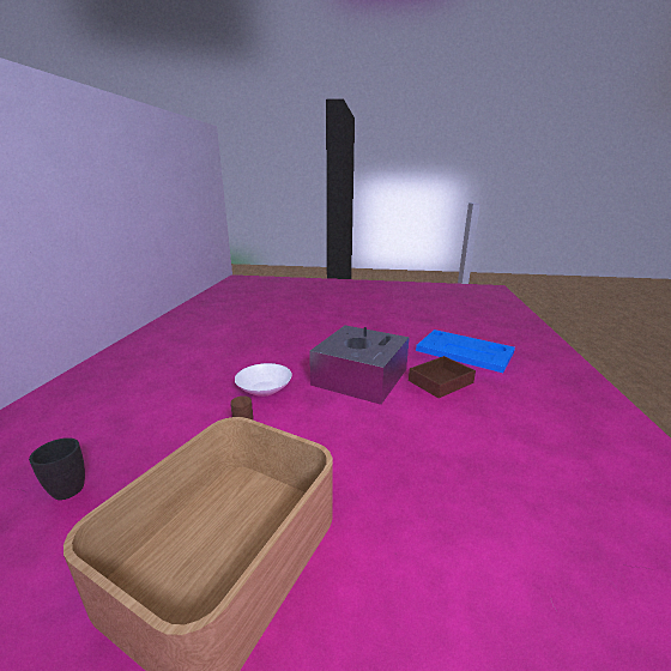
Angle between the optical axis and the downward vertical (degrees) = 67°
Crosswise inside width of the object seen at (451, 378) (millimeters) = 72 millimeters
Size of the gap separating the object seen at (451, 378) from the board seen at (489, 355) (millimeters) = 47 millimeters
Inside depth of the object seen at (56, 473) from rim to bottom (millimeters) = 59 millimeters
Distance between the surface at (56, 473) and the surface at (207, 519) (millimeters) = 188 millimeters
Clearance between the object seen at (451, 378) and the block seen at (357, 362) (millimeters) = 17 millimeters
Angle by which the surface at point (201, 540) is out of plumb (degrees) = 90°
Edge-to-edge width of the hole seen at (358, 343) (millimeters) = 54 millimeters
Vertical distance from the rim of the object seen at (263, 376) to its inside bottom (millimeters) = 26 millimeters
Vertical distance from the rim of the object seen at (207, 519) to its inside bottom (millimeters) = 77 millimeters
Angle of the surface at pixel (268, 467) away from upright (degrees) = 0°
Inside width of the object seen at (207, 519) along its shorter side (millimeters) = 156 millimeters
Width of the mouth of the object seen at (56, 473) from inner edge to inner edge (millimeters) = 44 millimeters
